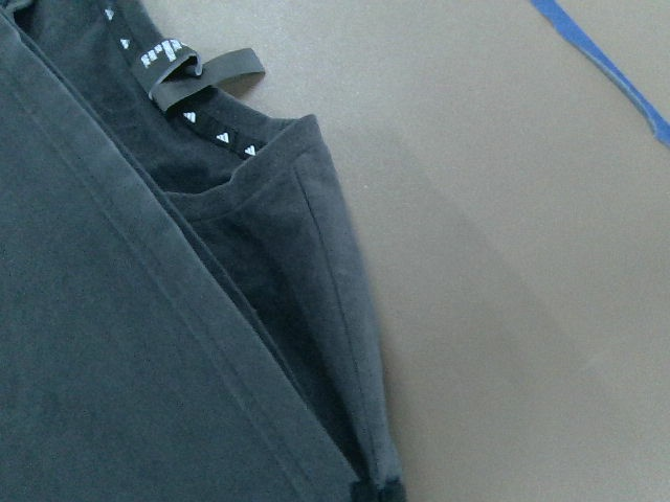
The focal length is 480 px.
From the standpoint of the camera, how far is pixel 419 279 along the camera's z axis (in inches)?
8.83

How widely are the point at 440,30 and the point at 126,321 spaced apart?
0.204 metres

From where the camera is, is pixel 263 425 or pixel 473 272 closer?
pixel 263 425

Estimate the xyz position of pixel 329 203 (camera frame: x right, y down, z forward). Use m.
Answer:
(-0.003, -0.020, 0.212)

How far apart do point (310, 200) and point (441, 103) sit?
0.085 metres

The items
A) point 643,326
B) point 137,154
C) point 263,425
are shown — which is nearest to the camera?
point 263,425

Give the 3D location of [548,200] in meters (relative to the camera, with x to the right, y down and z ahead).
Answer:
(0.099, -0.023, 0.226)

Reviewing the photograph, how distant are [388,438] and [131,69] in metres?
0.215

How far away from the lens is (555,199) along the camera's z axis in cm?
22.6

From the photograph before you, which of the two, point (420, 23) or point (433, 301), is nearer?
point (433, 301)

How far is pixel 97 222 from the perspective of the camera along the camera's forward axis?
0.704 ft

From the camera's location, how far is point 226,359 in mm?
193

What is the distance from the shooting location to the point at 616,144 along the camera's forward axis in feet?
0.750

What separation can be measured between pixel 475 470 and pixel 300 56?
213mm

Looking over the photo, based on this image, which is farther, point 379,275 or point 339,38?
point 339,38

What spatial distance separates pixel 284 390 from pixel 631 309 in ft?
0.519

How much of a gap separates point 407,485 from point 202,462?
0.088 m

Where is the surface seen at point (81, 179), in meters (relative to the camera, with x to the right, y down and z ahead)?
(-0.115, -0.032, 0.217)

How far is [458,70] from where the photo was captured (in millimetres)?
240

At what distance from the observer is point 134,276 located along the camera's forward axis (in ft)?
0.683

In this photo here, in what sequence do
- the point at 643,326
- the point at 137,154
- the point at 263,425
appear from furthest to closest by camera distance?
the point at 137,154 > the point at 643,326 > the point at 263,425

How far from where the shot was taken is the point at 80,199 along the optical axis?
218 mm

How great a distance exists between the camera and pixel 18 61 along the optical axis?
0.753 ft
